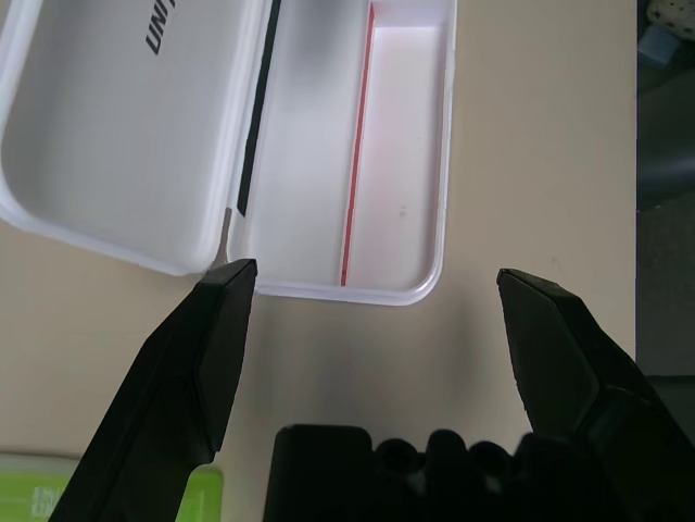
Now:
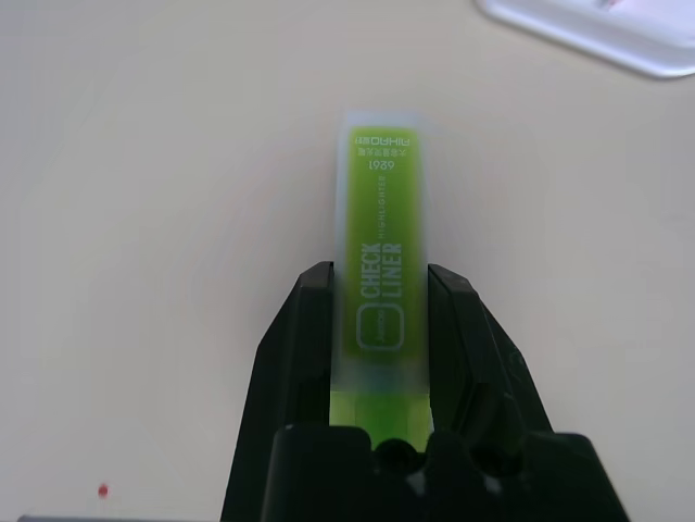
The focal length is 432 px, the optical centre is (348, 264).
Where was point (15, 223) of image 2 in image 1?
out of view
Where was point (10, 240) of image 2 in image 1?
out of view
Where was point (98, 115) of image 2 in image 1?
out of view
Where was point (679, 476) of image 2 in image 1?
out of view
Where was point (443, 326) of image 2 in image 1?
on the gripper
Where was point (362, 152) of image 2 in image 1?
out of view
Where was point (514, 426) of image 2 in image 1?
on the gripper
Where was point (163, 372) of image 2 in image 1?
out of view
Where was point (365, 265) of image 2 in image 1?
out of view
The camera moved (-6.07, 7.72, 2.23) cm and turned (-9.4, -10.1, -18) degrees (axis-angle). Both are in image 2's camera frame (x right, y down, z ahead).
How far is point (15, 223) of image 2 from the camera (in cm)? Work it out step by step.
Match in image 1: out of view, so can't triangulate
Depth ≈ 19.1 cm
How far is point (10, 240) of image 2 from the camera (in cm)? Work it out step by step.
Match in image 1: out of view, so can't triangulate
Depth ≈ 19.0 cm
